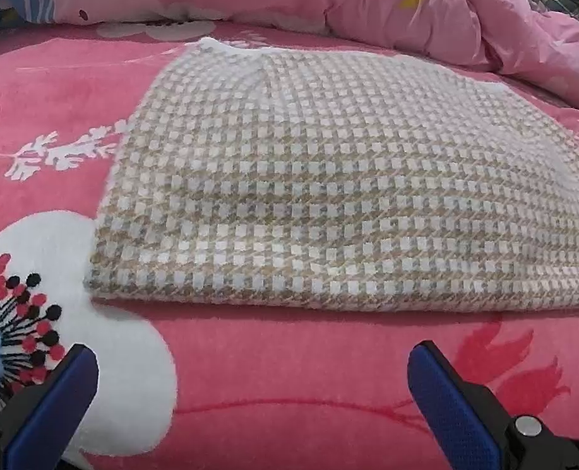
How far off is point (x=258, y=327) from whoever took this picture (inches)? 8.6 inches
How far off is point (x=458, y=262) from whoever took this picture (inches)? 9.2 inches
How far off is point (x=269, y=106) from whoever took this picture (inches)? 10.7 inches
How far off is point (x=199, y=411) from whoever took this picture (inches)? 7.5 inches
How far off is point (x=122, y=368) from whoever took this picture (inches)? 7.7 inches
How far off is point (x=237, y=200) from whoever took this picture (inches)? 9.5 inches
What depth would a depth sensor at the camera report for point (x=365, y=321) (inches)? 9.0 inches
